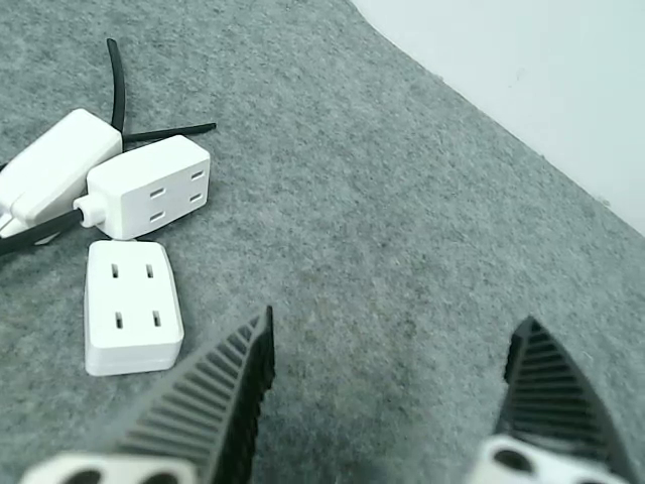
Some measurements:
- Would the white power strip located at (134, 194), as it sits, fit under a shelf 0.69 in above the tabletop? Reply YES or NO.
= NO
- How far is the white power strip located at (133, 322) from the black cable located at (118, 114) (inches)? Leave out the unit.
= 4.4
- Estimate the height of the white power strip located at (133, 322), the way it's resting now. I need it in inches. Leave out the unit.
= 1.1
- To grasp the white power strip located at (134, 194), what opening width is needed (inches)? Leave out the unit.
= 1.3
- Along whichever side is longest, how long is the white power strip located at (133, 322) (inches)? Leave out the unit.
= 1.9
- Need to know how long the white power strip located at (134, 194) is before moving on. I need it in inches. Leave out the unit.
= 2.1
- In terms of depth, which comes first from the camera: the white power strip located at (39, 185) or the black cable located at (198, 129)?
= white power strip
